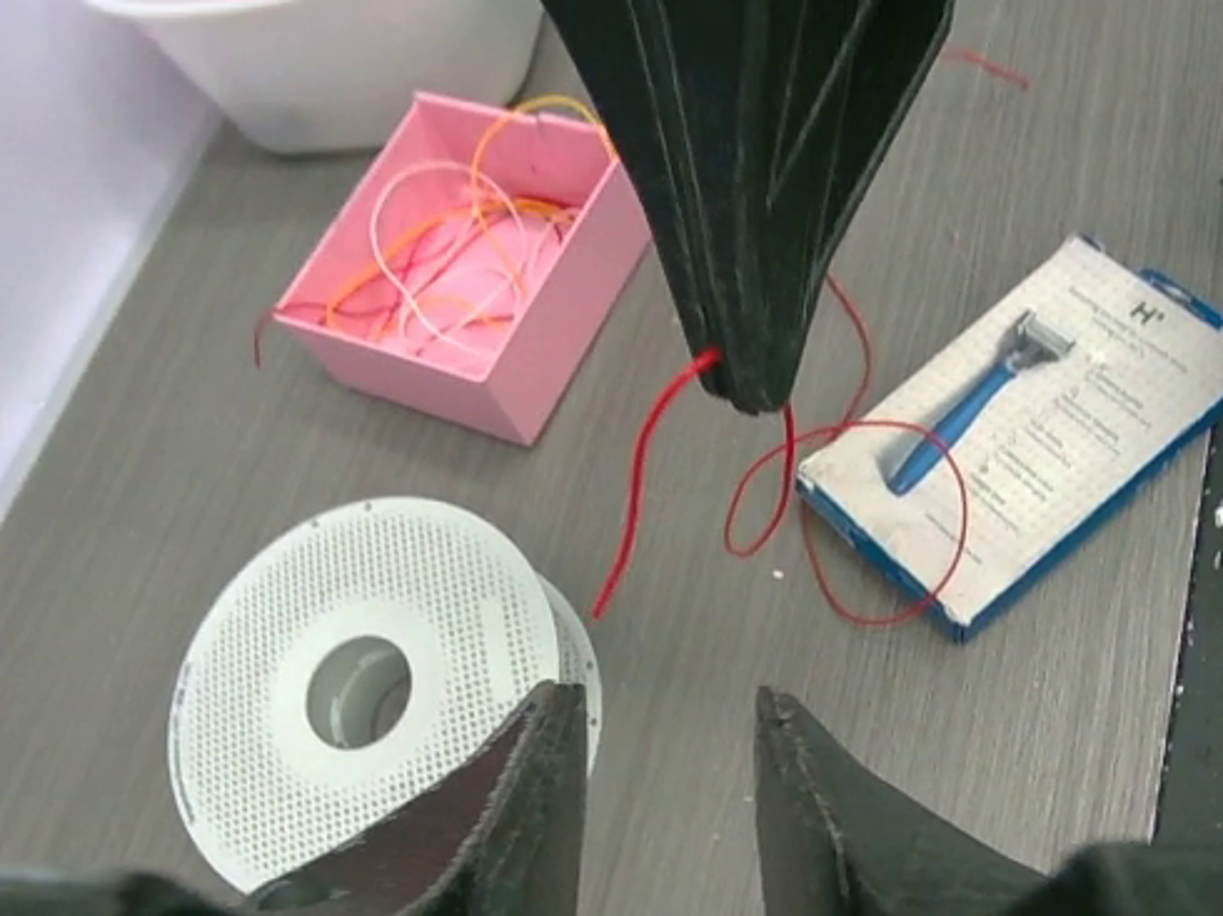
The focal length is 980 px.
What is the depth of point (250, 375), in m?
0.63
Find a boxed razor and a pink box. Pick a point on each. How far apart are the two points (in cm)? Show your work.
Boxed razor: at (1062, 400), depth ≈ 46.3 cm
Pink box: at (495, 380), depth ≈ 50.2 cm
Offset across the image ≈ 27.7 cm
Depth offset = 50.2 - 46.3 = 3.9 cm
Distance = √(offset across the image² + depth offset²) = √(27.7² + 3.9²) = 28.0 cm
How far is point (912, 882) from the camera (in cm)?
7.5
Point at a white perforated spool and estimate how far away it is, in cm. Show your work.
Location: (413, 575)
Opposite edges: (175, 797), (513, 544)
Apparent span = √((513 - 175)² + (797 - 544)²) = 422 px
Real span ≈ 19.7 cm
Depth = focal length · real span / apparent span = 980 · 19.7 / 422 = 45.7 cm
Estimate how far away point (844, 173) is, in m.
0.17
